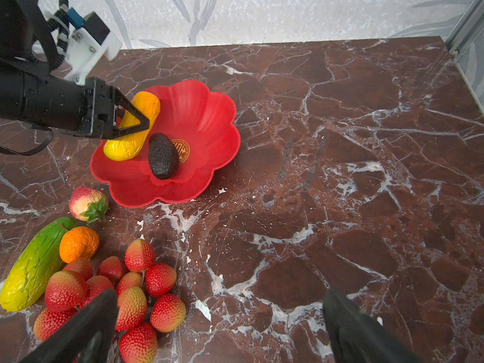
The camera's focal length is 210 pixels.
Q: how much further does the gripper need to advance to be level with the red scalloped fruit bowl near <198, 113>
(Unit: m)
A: 0.357 metres along the approach axis.
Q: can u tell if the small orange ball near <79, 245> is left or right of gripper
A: It's left for the small orange ball near <79, 245>.
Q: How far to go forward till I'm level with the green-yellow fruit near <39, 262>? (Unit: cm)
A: Estimated 14.7 centimetres.
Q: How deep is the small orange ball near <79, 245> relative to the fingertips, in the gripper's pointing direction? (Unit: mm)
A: 157 millimetres more.
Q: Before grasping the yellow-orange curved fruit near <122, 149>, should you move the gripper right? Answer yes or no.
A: No.
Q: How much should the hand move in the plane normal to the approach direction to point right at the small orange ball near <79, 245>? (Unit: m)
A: The in-plane displacement from the gripper axis to the small orange ball near <79, 245> amounts to 0.187 metres to the left and 0.116 metres down.
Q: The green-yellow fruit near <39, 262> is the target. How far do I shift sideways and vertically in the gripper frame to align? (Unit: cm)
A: Go 24.1 centimetres to the left and 13.5 centimetres down.
